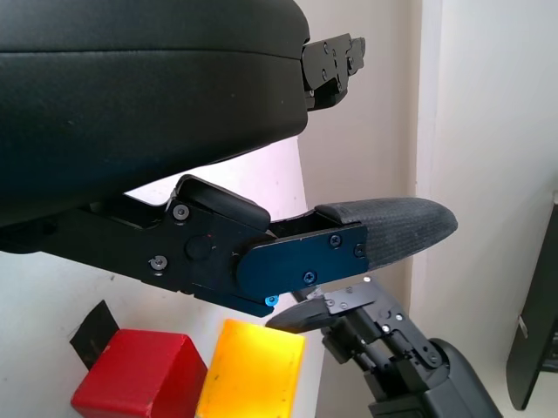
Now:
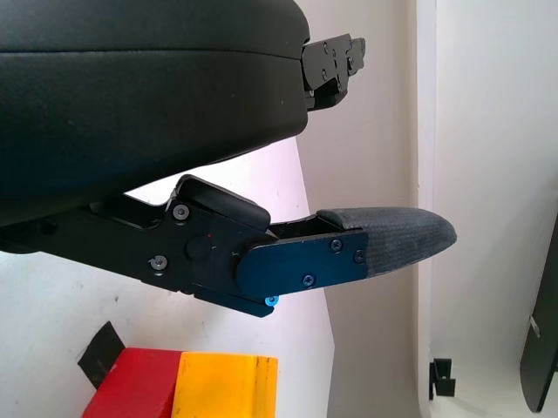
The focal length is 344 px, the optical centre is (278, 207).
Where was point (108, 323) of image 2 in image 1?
[102, 302]
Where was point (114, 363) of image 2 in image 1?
[107, 344]
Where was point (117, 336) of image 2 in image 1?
[111, 316]
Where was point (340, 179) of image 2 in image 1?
[337, 173]
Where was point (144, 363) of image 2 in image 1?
[139, 345]
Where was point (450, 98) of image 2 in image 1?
[451, 96]
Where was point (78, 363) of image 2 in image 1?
[71, 342]
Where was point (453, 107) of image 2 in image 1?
[454, 105]
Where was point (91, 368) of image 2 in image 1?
[83, 348]
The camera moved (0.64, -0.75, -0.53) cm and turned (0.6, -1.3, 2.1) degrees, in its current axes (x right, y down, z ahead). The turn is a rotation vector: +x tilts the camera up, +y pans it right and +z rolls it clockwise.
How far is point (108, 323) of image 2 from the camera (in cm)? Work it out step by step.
Same point in image 1: (102, 302)
Lens distortion: small
Without the rotation = (102, 302) rotated by (-0.6, 1.3, -2.1) degrees = (115, 311)
Shift in y = 311 - 323 = -12 px
Pixels from centre = 311 - 207 = 104 px
Depth = (focal length · move down - pixels from centre · move ahead) / shift = (344 · (-0.75) - 104 · (-0.53)) / (-12) = (-258 - (-55.12)) / (-12) = -202.88 / (-12) = 16.9 cm
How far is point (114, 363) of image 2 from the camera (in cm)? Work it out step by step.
Same point in image 1: (107, 344)
Lens distortion: small
Without the rotation = (107, 344) rotated by (-0.6, 1.3, -2.1) degrees = (121, 353)
Shift in y = 353 - 363 = -10 px
Pixels from centre = 353 - 207 = 146 px
Depth = (focal length · move down - pixels from centre · move ahead) / shift = (344 · (-0.75) - 146 · (-0.53)) / (-10) = (-258 - (-77.38)) / (-10) = -180.62 / (-10) = 18.1 cm
